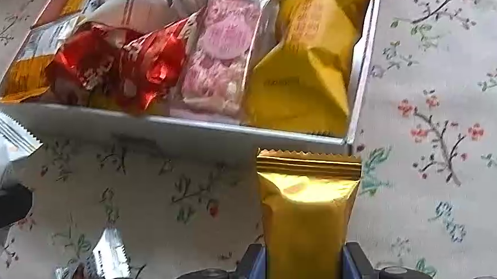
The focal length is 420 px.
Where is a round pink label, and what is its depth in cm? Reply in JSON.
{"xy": [226, 40], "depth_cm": 22.2}
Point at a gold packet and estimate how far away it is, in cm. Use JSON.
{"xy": [307, 192], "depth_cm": 14.1}
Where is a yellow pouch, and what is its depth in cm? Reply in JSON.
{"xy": [298, 85], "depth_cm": 20.4}
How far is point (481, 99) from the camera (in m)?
0.25
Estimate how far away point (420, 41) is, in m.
0.27
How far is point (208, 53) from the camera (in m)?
0.22
